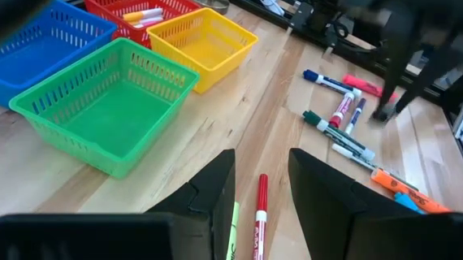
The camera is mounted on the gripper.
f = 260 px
- After rotating the image 180 degrees, would the green marker near (342,139) be shown lower than the blue-capped marker near (321,80)?
A. no
B. yes
- A
- Compared with panning right, does panning the camera left carry more or less chance of the green marker near (342,139) blocking the middle of the view?
A. less
B. more
- A
- Which way in the image would the green marker near (342,139) need to slide to cover the red marker near (261,214), left or right?
A. right
B. left
- B
- If a robot cleared objects in order of distance from the camera, farthest first, would the red marker near (261,214) be cleared before the blue-capped marker near (321,80)?
A. yes
B. no
- B
- Of the two upright gridlines in a rule-of-thirds overlay, which one, right or left, is more distant from the blue-capped marker near (321,80)?
A. right
B. left
- B
